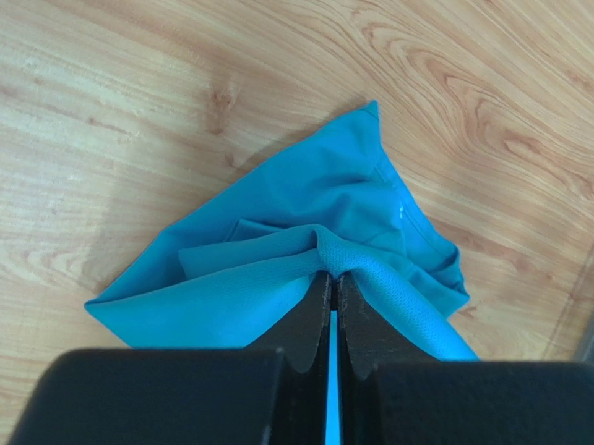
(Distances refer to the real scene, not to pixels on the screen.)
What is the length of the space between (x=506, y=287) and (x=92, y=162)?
36.2cm

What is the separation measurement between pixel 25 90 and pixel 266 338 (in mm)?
206

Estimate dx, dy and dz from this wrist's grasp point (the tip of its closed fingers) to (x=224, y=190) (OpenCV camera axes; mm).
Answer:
(-59, -41, 112)

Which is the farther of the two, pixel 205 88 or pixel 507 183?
pixel 507 183

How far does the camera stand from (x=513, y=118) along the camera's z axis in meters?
0.328

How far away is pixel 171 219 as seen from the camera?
0.833 ft

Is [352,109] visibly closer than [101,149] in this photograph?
No

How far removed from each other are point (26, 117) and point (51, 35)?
43 mm

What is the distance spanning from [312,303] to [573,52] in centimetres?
37.6

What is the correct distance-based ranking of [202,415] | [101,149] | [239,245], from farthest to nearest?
[239,245] > [101,149] > [202,415]

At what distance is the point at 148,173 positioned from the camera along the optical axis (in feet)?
0.800

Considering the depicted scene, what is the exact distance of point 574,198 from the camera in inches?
14.95

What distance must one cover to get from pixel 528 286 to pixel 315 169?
271mm

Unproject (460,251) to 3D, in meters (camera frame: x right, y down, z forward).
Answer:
(0.144, 0.026, 0.342)

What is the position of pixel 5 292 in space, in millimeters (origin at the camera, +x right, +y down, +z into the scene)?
(-158, 38, 234)

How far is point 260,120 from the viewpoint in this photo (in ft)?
0.846

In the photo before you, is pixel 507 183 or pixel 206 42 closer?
pixel 206 42

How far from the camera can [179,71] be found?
23.6 cm

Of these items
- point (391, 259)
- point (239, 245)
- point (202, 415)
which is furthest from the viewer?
point (391, 259)

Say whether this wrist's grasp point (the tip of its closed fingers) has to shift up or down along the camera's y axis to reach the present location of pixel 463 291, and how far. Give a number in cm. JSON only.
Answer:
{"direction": "down", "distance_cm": 4.0}

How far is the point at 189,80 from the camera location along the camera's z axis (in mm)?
239

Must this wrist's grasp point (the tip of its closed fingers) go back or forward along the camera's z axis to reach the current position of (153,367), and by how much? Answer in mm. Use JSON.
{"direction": "back", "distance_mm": 115}

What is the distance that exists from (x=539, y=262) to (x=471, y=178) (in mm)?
137

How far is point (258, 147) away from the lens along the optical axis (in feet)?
0.859

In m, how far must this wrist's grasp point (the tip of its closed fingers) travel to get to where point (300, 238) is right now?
0.120

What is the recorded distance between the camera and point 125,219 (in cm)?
24.5

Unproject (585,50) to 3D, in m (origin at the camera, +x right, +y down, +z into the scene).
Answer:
(0.261, -0.157, 0.338)
